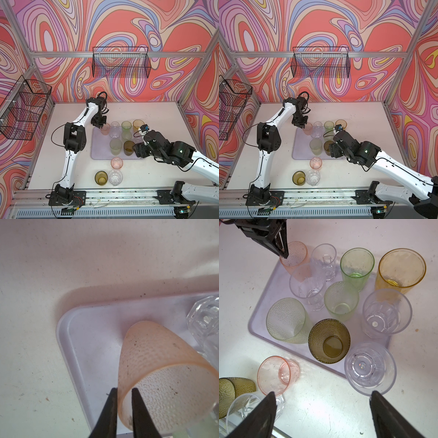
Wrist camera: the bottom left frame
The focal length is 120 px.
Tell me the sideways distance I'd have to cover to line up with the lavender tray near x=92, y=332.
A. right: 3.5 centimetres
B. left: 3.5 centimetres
B
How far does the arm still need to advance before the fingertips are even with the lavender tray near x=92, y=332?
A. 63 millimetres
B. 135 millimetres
A
